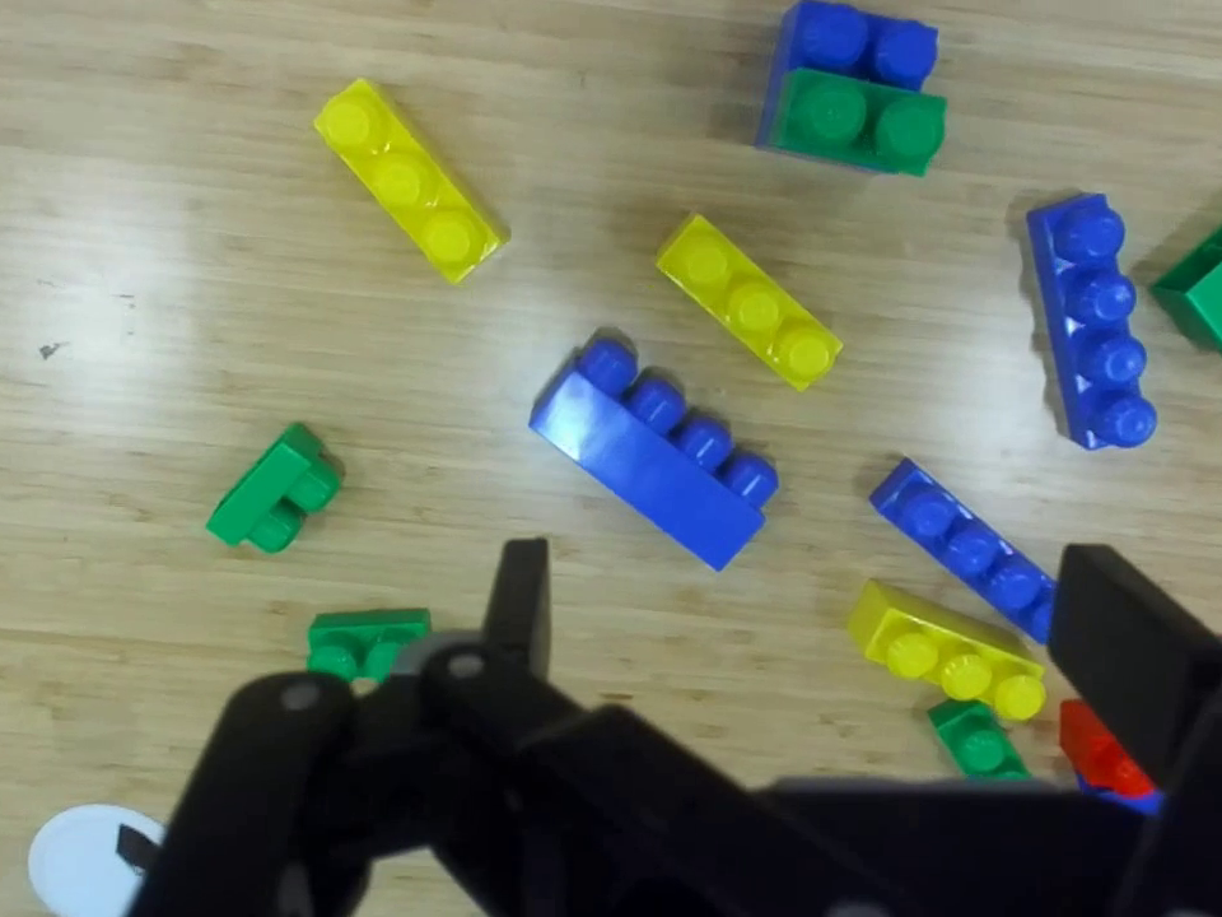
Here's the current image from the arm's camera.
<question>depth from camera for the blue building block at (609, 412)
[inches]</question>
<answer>18.2 in</answer>
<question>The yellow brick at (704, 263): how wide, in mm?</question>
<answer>30 mm</answer>
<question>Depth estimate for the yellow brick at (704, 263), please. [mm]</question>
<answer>416 mm</answer>
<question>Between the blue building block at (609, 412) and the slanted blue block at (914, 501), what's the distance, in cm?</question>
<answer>16.2 cm</answer>
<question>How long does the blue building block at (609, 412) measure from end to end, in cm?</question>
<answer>12.8 cm</answer>
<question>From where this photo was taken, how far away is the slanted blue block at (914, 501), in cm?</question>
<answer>47.5 cm</answer>
